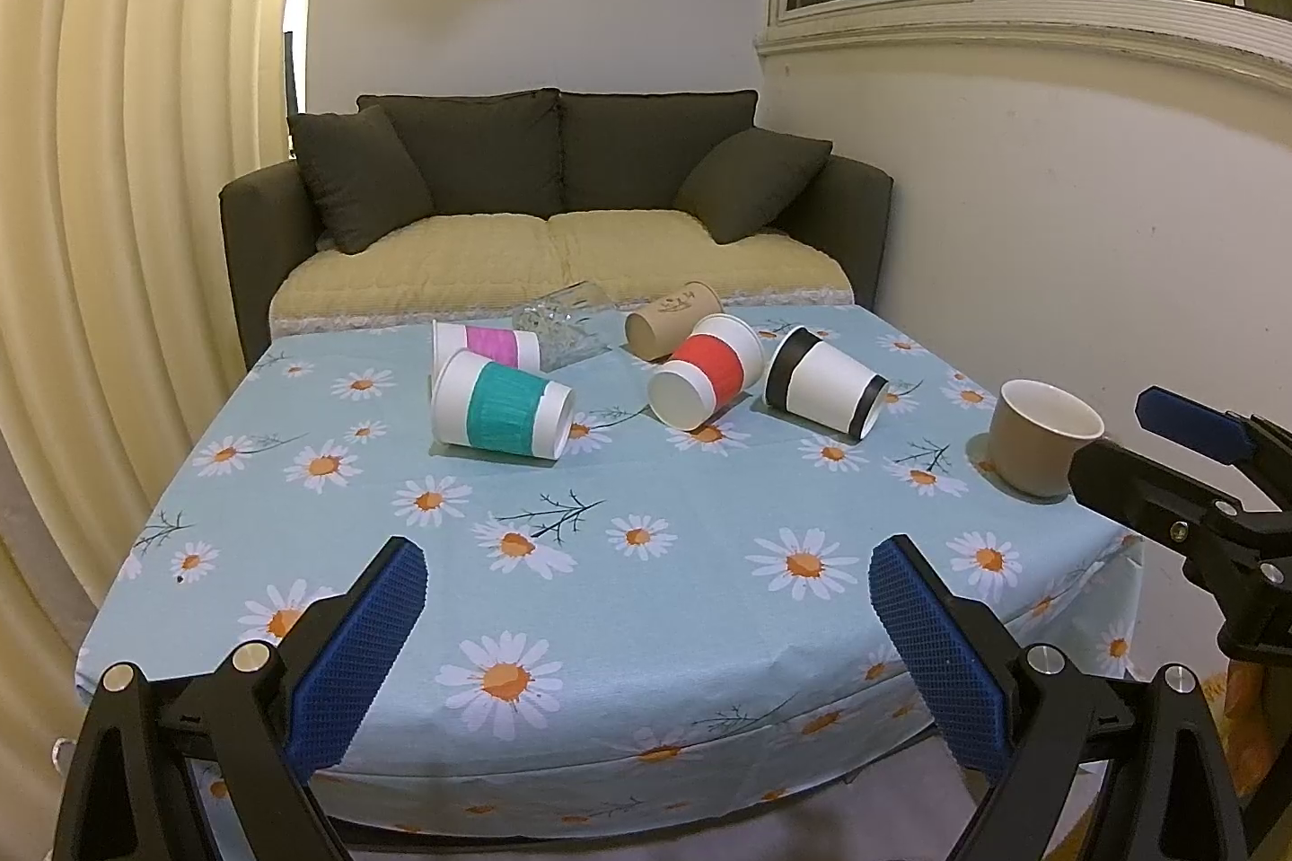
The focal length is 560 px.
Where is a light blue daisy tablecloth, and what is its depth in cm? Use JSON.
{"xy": [649, 596], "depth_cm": 29.0}
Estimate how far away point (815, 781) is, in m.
0.375
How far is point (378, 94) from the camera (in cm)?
126.7
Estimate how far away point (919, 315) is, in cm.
100.9
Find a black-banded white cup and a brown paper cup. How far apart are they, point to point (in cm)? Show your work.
Black-banded white cup: pixel (829, 394), depth ≈ 42.9 cm
Brown paper cup: pixel (672, 320), depth ≈ 54.0 cm
Gap across the image ≈ 14.1 cm
Depth gap = 54.0 − 42.9 = 11.1 cm
Straight-line distance = √(gap across the image² + depth gap²) = √(14.1² + 11.1²) = 17.9 cm
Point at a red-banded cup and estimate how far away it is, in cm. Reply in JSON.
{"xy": [707, 369], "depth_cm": 42.9}
